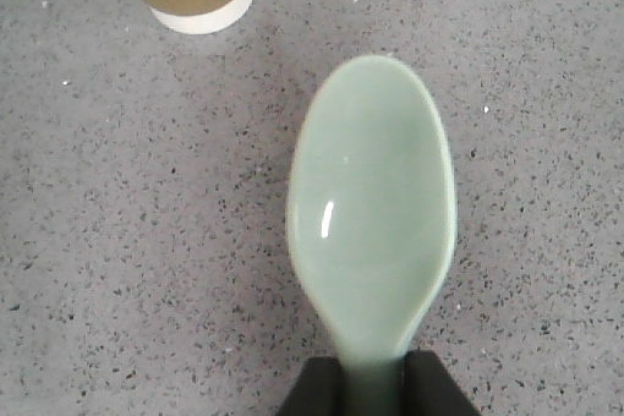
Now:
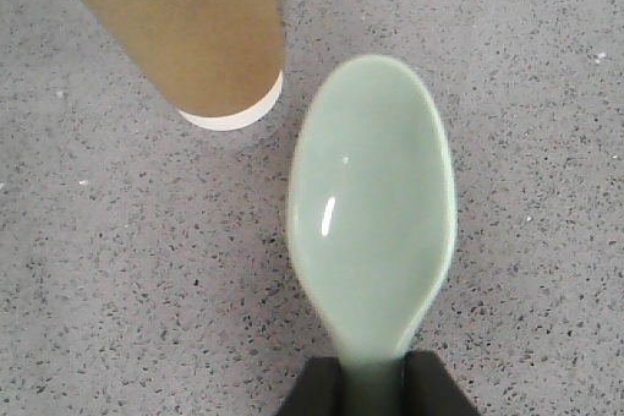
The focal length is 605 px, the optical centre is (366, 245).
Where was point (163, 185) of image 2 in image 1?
[142, 84]
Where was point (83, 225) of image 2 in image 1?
[67, 121]
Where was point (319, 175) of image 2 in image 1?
moved
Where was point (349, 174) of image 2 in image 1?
moved
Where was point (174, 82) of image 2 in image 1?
out of view
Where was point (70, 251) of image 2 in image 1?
[54, 144]
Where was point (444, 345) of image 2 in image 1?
hidden
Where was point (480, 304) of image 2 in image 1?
hidden
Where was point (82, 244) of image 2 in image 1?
[66, 137]
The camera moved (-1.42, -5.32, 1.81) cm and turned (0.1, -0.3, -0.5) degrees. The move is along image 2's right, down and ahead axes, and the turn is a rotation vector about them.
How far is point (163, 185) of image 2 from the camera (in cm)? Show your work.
Match in image 1: (142, 84)
Lens distortion: small
With the camera's turn undone = (142, 84) rotated by (-0.1, 0.3, 0.5) degrees = (147, 84)
Parallax in y = 84 - 185 = -101 px
Pixels from centre = 84 - 245 = -161 px
Depth = (focal length × move down - pixels from centre × move ahead) / parallax = (605 × (-5.32) - (-161) × 1.81) / (-101) = (-3218.6 - (-291.41)) / (-101) = -2927.19 / (-101) = 29.0 cm
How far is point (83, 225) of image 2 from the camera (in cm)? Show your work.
Match in image 1: (67, 121)
Lens distortion: small
With the camera's turn undone = (67, 121) rotated by (-0.1, 0.3, 0.5) degrees = (72, 120)
Parallax in y = 120 - 225 = -105 px
Pixels from centre = 120 - 245 = -125 px
Depth = (focal length × move down - pixels from centre × move ahead) / parallax = (605 × (-5.32) - (-125) × 1.81) / (-105) = (-3218.6 - (-226.25)) / (-105) = -2992.35 / (-105) = 28.5 cm
